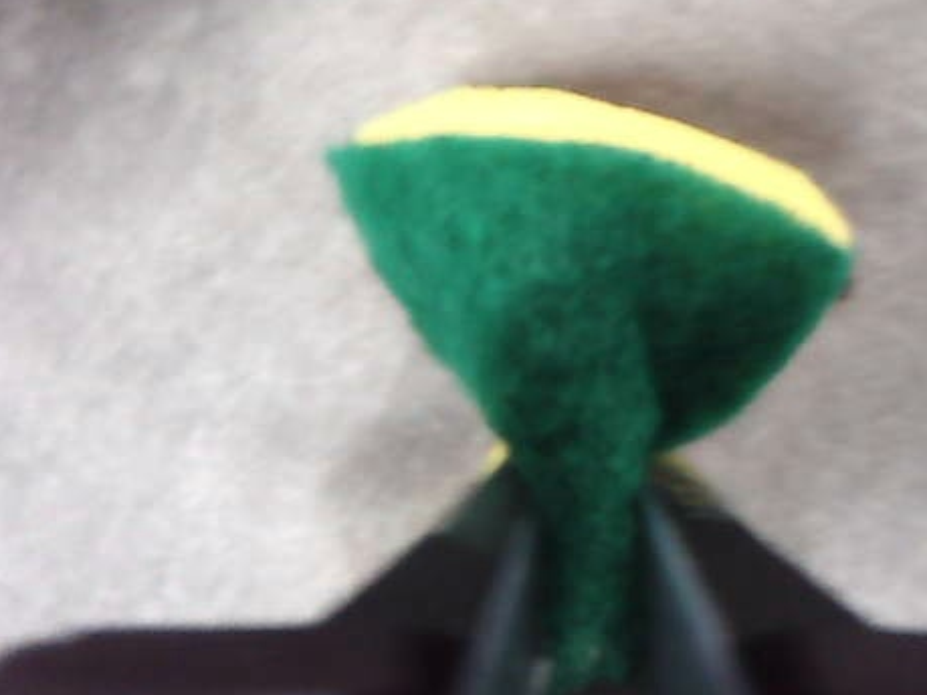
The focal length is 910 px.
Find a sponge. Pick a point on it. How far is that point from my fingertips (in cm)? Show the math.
Where the fingertips would meet: pixel (588, 451), depth ~ 13.4 cm
Sponge: pixel (610, 267), depth ~ 10.9 cm
Ahead = object depth - fingertip depth = 10.9 - 13.4 = -2.5 cm
Right of the fingertips ~ 0.3 cm
Down from the fingertips ~ -2.7 cm
Distance = sqrt(ahead**2 + right**2 + down**2) = sqrt((-2.5)**2 + 0.3**2 + (-2.7)**2) = 3.7 cm
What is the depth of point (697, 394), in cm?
11.7
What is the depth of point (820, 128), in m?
0.127
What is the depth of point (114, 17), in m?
0.136
